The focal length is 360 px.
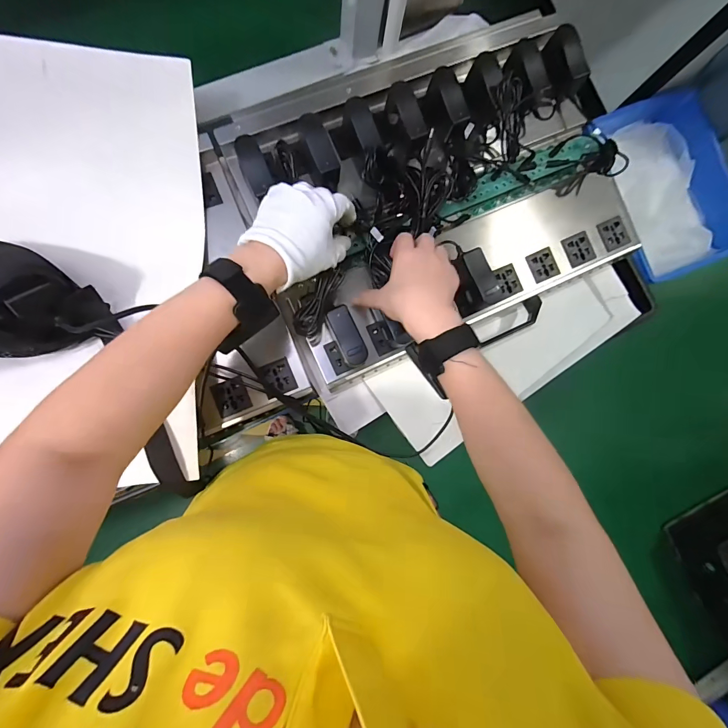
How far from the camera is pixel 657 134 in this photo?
119.9 centimetres

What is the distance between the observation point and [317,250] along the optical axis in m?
0.353

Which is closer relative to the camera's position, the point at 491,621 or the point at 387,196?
the point at 491,621

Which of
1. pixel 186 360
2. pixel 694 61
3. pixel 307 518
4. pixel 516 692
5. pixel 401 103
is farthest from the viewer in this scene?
pixel 694 61

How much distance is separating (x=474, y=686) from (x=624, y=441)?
198.4cm

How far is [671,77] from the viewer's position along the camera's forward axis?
114.3 cm

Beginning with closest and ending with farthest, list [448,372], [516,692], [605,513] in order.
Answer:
[516,692]
[448,372]
[605,513]

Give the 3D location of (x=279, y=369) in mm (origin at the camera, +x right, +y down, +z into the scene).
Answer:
(-107, 7, 462)

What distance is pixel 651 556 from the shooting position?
1.392m

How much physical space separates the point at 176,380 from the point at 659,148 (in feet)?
5.322

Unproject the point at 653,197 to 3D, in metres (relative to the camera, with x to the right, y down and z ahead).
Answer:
(0.977, -0.563, 1.230)

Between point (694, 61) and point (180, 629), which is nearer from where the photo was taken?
point (180, 629)

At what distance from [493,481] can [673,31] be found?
1518 mm

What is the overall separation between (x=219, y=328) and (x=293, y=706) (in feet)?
0.781

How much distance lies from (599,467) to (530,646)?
1928mm

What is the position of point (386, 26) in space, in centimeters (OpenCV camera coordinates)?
(3.0, -44.8, 48.5)

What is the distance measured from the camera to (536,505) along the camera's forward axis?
27.9cm

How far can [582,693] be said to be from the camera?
0.164 meters

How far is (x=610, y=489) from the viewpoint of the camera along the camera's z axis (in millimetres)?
1649

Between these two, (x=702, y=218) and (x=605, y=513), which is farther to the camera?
(x=605, y=513)

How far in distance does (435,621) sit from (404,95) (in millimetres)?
533

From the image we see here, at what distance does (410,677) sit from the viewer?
0.504ft

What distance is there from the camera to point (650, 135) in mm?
1203
